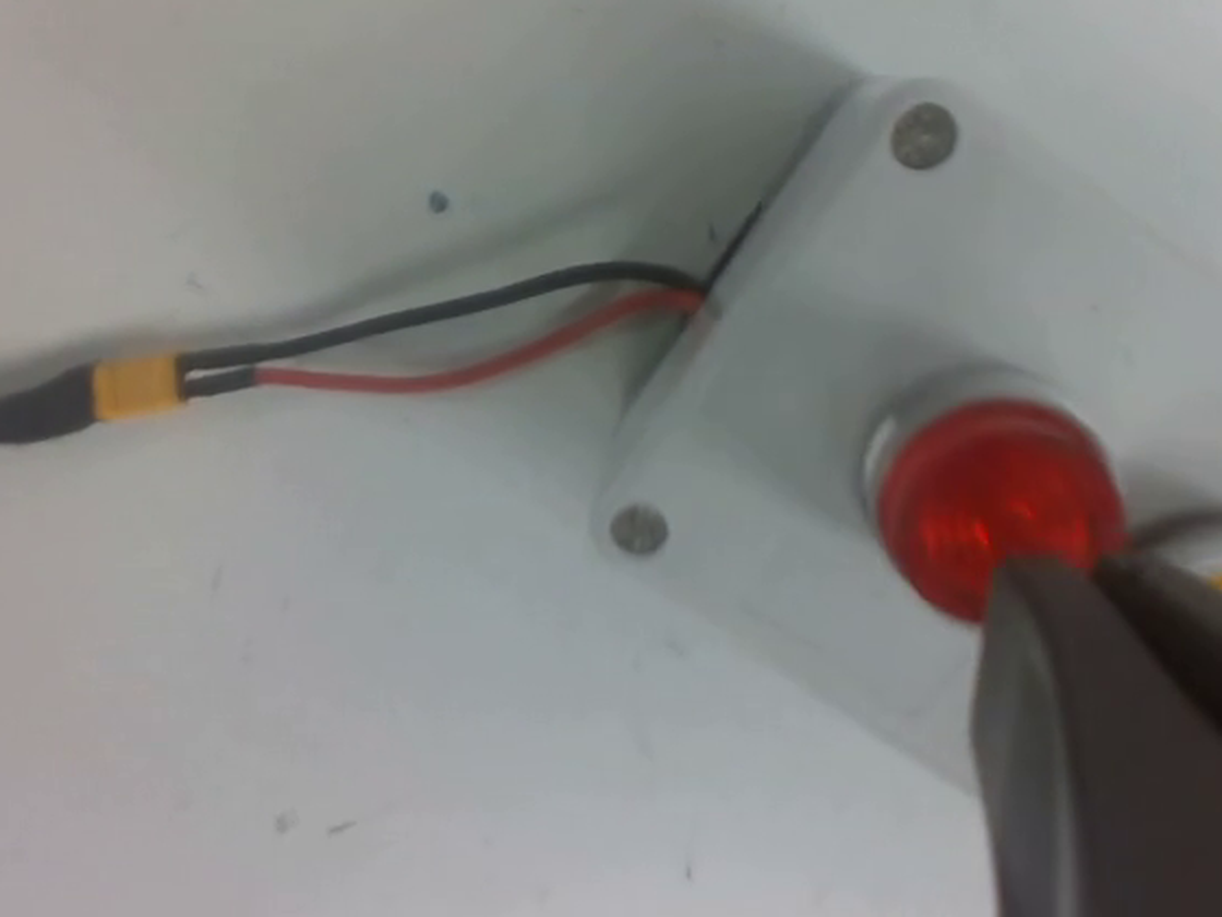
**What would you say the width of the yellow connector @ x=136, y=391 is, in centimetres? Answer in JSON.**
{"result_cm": 1.1}

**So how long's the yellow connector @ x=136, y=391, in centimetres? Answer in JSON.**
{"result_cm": 1.6}

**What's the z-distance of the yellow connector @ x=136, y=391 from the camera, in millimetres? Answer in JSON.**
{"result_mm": 241}

